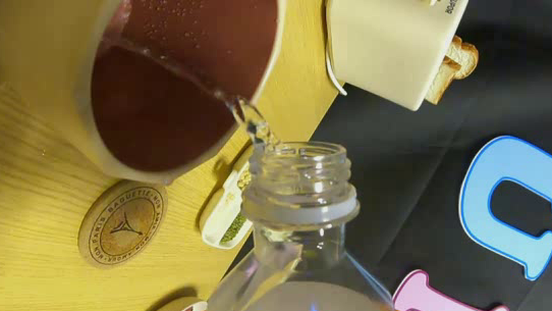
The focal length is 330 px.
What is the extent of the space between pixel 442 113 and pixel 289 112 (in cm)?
39.8

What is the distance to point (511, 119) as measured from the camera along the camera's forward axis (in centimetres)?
63.5

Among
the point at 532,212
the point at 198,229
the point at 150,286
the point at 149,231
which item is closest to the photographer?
the point at 149,231

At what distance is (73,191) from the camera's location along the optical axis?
18.7 cm

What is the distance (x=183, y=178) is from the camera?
0.995 feet

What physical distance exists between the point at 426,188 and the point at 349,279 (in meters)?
0.622

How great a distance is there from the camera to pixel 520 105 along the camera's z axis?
63.7cm

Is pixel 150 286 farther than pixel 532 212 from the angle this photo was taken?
No

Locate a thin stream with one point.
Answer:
(217, 88)

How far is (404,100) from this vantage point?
46.2 cm

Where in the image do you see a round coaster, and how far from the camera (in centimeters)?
(122, 224), 24.1 centimeters

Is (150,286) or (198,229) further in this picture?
(198,229)

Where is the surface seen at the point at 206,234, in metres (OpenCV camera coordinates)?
(-0.081, 0.102, 0.367)

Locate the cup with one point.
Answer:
(136, 62)

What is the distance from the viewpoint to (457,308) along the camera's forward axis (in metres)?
0.558

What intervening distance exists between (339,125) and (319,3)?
383 mm

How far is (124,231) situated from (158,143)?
0.574ft

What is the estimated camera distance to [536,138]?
24.05 inches

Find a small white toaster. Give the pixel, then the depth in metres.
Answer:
(395, 32), 0.330 metres

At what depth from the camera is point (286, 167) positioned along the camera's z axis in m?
0.087

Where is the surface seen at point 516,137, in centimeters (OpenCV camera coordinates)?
(55.0, -5.5, 62.3)
